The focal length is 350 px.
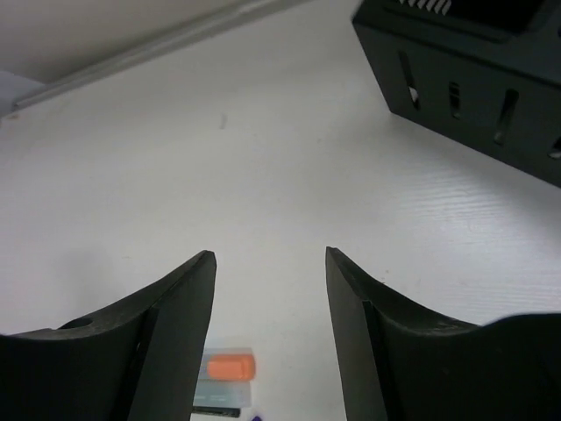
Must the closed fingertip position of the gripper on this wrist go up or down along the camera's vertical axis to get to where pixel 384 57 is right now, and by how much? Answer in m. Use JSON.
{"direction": "up", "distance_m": 0.116}

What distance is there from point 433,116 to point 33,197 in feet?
1.963

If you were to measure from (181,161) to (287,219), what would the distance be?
0.537 ft

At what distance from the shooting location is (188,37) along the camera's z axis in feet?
1.506

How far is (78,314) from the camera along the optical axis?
45.8 cm

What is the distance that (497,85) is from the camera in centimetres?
17.0

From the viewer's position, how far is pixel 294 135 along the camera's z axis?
352mm

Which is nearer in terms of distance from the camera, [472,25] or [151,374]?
[151,374]

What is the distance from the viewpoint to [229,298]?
0.354 metres

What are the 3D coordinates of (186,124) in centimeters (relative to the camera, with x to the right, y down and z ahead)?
(-11.8, -10.8, 42.4)

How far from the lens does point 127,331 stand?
0.068 m

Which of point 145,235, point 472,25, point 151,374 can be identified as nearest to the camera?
point 151,374

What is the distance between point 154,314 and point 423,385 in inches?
2.32

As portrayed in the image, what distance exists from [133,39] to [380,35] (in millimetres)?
457

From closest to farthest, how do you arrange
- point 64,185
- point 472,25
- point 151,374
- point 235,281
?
1. point 151,374
2. point 472,25
3. point 235,281
4. point 64,185

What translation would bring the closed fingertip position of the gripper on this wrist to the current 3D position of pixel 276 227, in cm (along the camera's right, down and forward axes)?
(0.0, -0.5, 19.4)

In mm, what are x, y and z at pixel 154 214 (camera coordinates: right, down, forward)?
(-156, 2, 423)

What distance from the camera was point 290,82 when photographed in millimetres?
364

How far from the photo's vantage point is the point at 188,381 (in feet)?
0.345

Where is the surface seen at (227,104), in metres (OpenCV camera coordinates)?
(-0.063, -0.125, 0.399)

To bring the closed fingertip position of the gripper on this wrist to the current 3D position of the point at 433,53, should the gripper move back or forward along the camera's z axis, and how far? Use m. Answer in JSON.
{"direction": "forward", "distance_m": 0.027}

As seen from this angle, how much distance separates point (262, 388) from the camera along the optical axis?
32.1 cm

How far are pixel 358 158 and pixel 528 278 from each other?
16.0cm

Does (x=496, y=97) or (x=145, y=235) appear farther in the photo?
(x=145, y=235)

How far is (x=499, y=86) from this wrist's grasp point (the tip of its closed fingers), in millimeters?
141

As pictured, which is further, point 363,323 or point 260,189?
point 260,189

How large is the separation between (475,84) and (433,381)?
7.01 inches
